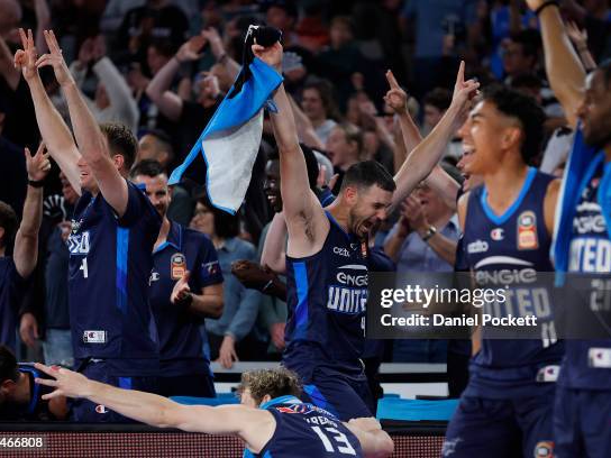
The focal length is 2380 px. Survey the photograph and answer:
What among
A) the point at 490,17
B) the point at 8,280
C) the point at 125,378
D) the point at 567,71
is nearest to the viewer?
the point at 567,71

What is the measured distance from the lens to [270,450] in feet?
36.2

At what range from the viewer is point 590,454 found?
365 inches

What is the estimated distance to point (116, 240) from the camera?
1373 cm

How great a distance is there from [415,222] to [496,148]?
644 cm

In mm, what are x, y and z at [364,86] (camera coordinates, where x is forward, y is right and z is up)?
(25510, 631, 1520)

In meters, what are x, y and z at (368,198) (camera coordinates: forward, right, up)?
(13.45, 0.36, 0.17)

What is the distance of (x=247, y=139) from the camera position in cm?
1269

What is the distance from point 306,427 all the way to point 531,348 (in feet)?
4.87

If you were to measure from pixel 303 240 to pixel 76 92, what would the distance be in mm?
1497

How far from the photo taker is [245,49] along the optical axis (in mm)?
12606

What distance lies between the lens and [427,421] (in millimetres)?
14545

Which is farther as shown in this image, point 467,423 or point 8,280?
point 8,280

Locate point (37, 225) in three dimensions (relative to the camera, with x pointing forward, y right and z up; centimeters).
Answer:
(1599, -180, 3)

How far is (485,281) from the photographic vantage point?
33.7 ft

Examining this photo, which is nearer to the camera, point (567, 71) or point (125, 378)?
point (567, 71)

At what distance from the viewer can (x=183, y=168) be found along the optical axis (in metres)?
12.6

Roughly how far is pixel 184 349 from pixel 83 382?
5.39m

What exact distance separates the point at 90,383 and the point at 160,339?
5.33m

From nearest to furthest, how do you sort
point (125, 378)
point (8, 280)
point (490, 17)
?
point (125, 378) → point (8, 280) → point (490, 17)

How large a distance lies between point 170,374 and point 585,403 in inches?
260

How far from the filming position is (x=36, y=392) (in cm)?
1524

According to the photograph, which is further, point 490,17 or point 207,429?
point 490,17
